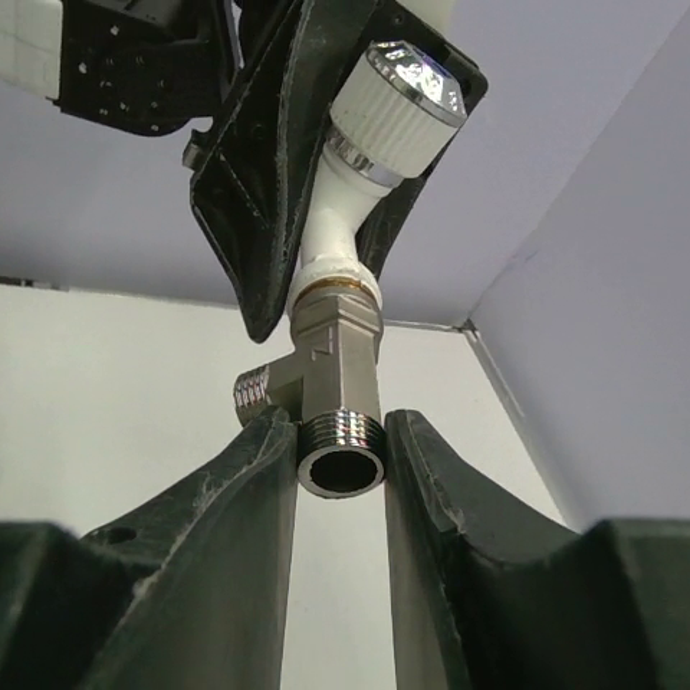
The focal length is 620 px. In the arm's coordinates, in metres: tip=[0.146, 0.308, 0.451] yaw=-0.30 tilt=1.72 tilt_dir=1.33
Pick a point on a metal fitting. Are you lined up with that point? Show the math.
Metal fitting: pixel (319, 381)
Where the gripper would land if lowered vertically: (341, 418)
Offset right in the picture ≈ -0.007 m
Offset up in the picture ≈ 0.008 m
Picture right, in the arm's axes = (cos(yaw), sin(yaw)) = (cos(-0.30), sin(-0.30)) = (0.955, -0.296)
Picture up, in the arm's axes = (-sin(yaw), cos(yaw)) = (0.296, 0.955)
Move = offset right × picture right + offset up × picture up = -0.007 × (0.955, -0.296) + 0.008 × (0.296, 0.955) = (-0.004, 0.010) m
New position = tip + move = (0.146, 0.308) + (-0.004, 0.010) = (0.142, 0.318) m
Length of the move = √((-0.004)² + 0.010²) = 0.011 m
Lined up (within 0.02 m)? 0.011 < 0.02, so yes
